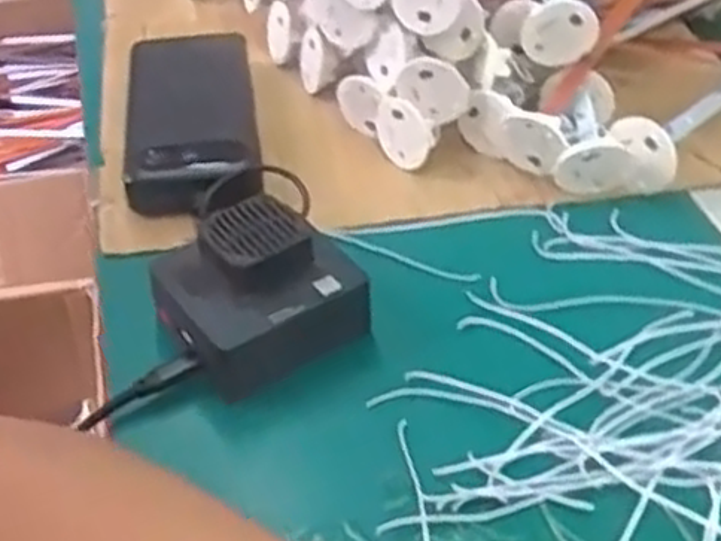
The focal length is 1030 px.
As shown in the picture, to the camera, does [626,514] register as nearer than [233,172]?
Yes

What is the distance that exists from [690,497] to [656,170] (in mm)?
192

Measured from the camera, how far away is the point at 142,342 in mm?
526

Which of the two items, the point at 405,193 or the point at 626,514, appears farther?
the point at 405,193

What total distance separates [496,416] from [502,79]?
21.3 centimetres

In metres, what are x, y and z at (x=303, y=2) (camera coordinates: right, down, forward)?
(-0.037, -0.171, 0.648)

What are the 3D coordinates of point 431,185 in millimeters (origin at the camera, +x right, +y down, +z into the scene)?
(37, -46, 554)

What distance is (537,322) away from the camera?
466 millimetres

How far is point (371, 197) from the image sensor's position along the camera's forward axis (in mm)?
542

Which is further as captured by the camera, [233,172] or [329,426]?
[233,172]

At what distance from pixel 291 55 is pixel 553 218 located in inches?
8.53

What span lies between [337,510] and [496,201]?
20.8 centimetres

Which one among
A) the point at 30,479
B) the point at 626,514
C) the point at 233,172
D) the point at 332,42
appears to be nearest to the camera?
the point at 30,479

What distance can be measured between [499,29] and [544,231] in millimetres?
135

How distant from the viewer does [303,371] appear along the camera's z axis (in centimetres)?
45.7

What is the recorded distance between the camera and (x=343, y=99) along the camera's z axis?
58.1 cm

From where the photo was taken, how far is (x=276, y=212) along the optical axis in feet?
1.53

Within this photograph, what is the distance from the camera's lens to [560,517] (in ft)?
1.29

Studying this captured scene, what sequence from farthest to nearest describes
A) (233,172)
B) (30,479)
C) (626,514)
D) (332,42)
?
(332,42) > (233,172) > (626,514) > (30,479)

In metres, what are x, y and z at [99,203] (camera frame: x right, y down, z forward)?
(-0.141, -0.036, 0.544)

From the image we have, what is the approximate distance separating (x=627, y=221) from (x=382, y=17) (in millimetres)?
171

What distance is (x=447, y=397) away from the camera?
17.05 inches

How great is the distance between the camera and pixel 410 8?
0.55 m
